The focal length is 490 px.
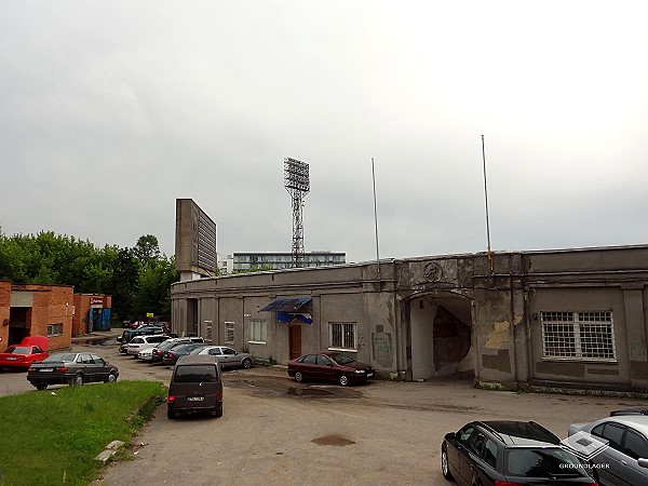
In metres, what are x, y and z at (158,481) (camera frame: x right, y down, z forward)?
(-3.24, 4.65, 9.66)

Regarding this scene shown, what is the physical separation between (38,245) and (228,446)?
70780 mm

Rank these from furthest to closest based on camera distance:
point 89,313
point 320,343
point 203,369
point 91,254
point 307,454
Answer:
point 91,254
point 89,313
point 320,343
point 203,369
point 307,454

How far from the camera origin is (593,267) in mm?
19188

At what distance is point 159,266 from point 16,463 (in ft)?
197

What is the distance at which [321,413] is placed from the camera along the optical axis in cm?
1648

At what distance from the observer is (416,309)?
24.3 metres

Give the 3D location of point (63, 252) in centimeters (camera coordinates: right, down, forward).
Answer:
(-3928, 138, 7444)

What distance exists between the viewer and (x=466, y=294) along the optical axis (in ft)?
72.0

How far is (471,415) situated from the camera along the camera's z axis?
52.3 feet

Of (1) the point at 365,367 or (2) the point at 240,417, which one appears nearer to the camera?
(2) the point at 240,417

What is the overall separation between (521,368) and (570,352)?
1994 mm

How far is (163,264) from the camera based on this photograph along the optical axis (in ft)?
222

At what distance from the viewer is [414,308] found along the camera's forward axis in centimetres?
2419

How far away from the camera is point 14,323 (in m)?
35.3

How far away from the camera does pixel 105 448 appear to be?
11297 millimetres

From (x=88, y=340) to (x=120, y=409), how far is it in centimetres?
4332

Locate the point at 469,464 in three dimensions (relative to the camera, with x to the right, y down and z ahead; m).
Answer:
(2.38, 3.63, 8.09)

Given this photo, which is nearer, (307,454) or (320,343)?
(307,454)

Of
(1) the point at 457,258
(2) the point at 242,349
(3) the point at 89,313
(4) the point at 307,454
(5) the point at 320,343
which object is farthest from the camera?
(3) the point at 89,313

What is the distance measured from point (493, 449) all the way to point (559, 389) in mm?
13813

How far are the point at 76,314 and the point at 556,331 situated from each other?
57835 millimetres

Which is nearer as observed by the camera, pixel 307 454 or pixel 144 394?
pixel 307 454
